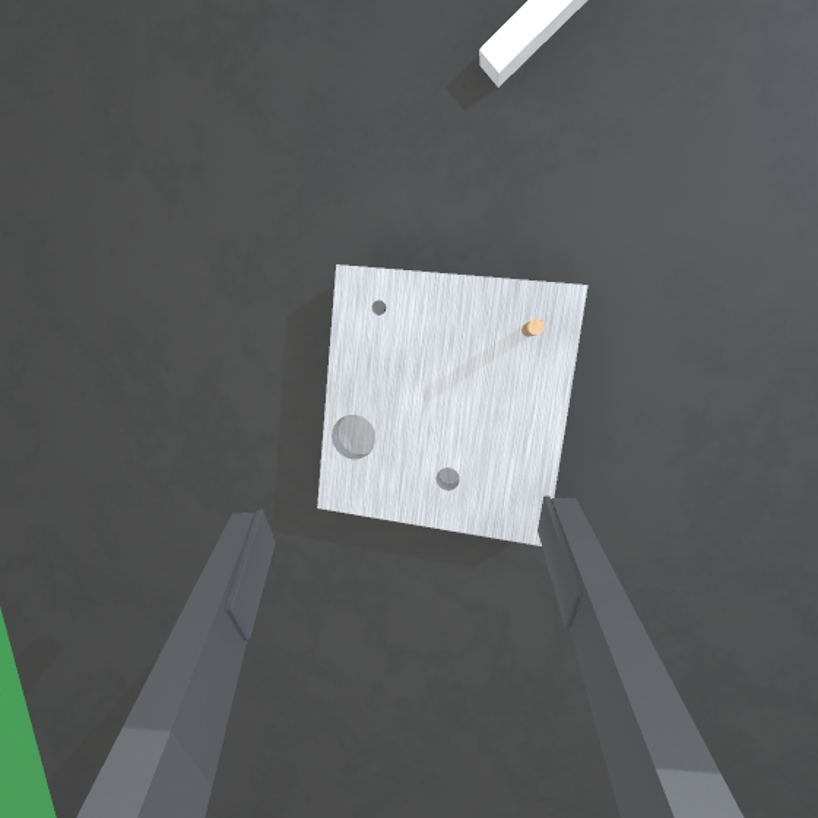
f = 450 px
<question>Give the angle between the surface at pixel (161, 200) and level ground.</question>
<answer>0°.</answer>
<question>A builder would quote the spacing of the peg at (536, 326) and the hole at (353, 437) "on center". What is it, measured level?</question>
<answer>12 cm.</answer>
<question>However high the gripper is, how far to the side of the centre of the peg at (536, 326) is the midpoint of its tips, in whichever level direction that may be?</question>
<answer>8 cm.</answer>
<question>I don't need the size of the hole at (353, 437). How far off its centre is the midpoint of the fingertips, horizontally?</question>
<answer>5 cm.</answer>
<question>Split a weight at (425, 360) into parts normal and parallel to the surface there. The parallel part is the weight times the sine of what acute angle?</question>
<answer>0°.</answer>
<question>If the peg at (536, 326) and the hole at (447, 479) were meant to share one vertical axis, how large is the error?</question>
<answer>9 cm.</answer>
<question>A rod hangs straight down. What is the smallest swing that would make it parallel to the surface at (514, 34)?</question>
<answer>90°.</answer>
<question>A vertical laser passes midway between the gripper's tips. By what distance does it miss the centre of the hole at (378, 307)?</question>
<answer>8 cm.</answer>
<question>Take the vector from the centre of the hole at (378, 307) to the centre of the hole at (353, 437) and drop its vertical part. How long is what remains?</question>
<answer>8 cm.</answer>
